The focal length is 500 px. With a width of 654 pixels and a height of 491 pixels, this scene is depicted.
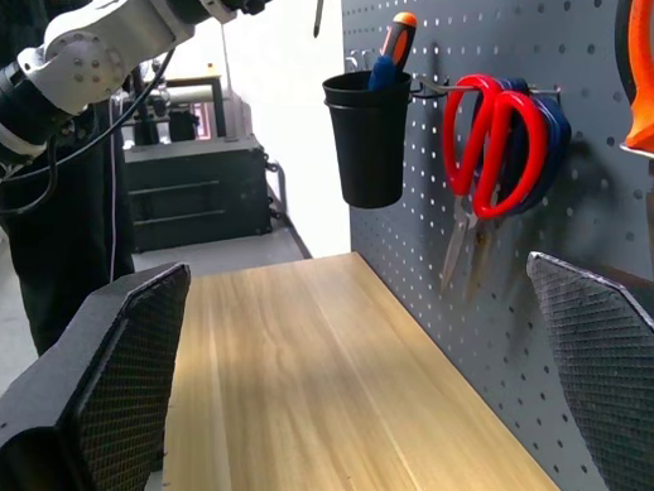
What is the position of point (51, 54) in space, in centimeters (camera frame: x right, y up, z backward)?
(-18.3, 12.7, -32.4)

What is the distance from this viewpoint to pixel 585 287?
0.277 feet

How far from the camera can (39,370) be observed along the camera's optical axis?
0.06 metres

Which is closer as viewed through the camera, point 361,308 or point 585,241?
point 585,241

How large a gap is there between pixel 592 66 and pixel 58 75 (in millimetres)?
332

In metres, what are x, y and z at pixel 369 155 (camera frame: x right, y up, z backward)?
(0.037, 0.079, -0.439)

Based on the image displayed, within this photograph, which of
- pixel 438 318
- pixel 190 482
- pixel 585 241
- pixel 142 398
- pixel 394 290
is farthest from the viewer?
pixel 394 290

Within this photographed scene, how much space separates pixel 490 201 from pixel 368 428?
0.707ft

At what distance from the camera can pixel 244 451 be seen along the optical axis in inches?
15.90

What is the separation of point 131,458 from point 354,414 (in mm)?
385

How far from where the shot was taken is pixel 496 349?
42.4 centimetres

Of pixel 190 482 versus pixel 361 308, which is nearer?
pixel 190 482

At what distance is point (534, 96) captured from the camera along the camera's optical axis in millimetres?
308

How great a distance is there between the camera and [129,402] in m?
0.07

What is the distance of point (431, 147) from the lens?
0.47 meters

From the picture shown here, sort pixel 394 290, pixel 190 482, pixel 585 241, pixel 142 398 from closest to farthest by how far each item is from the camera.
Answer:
pixel 142 398, pixel 585 241, pixel 190 482, pixel 394 290

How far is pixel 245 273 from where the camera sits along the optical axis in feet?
2.39

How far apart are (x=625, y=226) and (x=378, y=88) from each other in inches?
8.14

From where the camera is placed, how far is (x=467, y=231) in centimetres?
43.6

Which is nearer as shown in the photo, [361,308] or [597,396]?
[597,396]

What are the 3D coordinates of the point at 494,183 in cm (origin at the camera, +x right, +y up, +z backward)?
(10.5, 3.9, -31.5)

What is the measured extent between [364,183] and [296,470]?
25.3cm

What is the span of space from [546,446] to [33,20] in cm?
89.3
